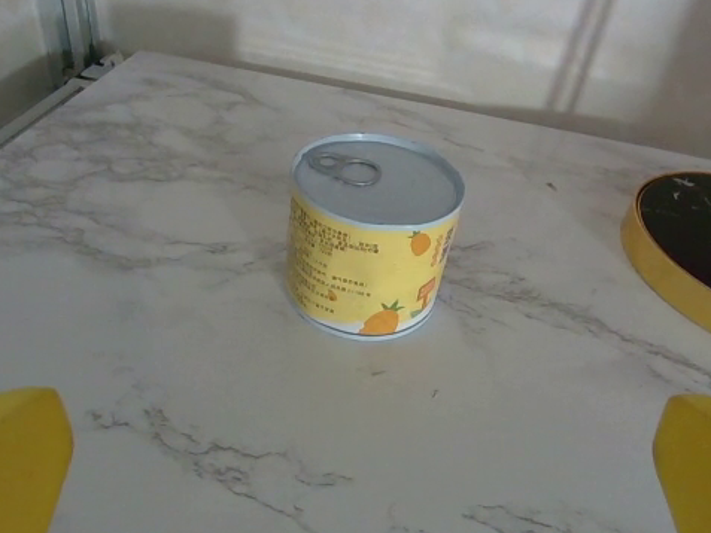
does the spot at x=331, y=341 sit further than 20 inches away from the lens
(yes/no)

No.

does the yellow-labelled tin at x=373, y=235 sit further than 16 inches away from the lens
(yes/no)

No.

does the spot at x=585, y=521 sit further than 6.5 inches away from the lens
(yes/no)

Yes.

